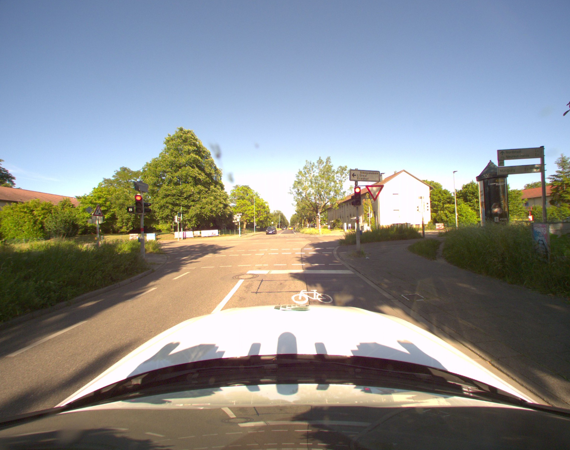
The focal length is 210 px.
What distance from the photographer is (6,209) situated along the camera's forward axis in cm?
3129

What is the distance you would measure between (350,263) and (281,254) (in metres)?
3.99

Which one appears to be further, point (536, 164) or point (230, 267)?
point (230, 267)

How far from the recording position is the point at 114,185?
45270mm

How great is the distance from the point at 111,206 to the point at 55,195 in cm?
3037

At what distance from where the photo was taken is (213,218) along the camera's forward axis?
1245 inches

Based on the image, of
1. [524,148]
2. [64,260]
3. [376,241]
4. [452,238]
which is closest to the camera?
[524,148]

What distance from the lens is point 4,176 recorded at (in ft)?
170

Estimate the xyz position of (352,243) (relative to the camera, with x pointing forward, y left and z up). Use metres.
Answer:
(13.86, -4.37, -1.16)

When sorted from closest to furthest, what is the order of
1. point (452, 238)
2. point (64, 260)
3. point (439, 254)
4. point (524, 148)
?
point (524, 148) → point (64, 260) → point (452, 238) → point (439, 254)

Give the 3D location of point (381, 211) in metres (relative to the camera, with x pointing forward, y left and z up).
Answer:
(36.23, -16.50, 2.19)

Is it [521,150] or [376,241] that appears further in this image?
[376,241]

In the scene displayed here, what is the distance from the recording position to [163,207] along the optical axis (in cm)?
2917

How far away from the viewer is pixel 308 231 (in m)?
35.4

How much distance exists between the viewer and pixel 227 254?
12.0 meters

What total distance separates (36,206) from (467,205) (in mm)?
64618

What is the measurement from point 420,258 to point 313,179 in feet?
86.9

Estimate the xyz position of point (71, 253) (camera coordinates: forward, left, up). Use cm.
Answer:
(620, 605, -81)

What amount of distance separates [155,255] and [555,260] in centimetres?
1551

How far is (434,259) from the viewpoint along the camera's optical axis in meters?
7.62

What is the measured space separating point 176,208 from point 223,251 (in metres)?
20.0

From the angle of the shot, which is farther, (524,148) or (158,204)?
(158,204)

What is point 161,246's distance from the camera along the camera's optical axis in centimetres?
1467
